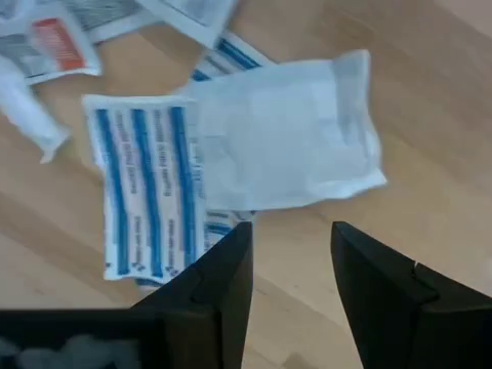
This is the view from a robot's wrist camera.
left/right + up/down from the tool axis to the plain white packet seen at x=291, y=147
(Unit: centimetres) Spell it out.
left zero centimetres and up two centimetres
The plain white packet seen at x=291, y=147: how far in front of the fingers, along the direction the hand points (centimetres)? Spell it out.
four centimetres
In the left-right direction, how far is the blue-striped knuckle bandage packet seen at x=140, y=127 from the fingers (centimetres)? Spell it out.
left seven centimetres
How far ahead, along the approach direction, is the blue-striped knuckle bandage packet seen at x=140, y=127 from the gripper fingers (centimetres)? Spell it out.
five centimetres
